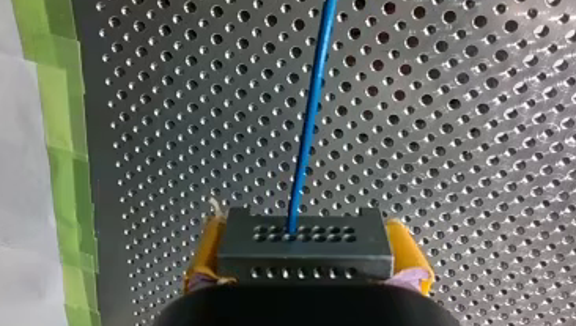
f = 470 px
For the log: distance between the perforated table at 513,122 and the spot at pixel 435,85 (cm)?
They're about 6.4 centimetres apart.
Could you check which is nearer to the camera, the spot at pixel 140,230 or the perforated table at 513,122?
The perforated table at 513,122 is in front.
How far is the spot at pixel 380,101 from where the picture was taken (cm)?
Roughly 35.6 centimetres from the viewpoint.
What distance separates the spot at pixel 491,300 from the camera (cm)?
The depth is 43.6 centimetres.
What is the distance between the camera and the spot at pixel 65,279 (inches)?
Somewhere near 21.2 inches.
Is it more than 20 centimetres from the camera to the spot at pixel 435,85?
yes
